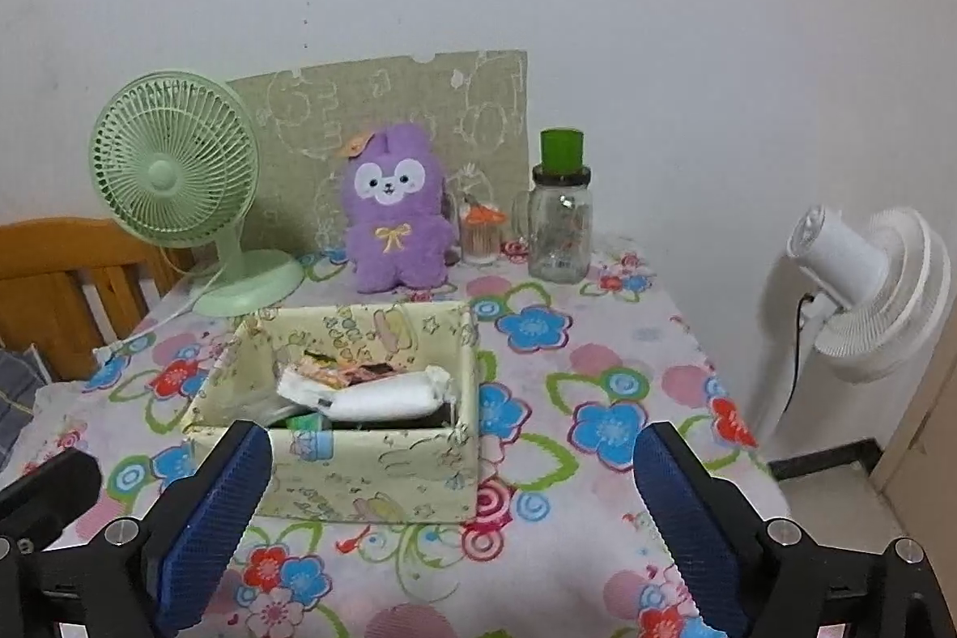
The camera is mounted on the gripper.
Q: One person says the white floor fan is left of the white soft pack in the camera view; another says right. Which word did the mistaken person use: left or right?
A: left
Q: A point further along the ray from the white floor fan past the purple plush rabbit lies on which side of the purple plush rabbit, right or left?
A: left
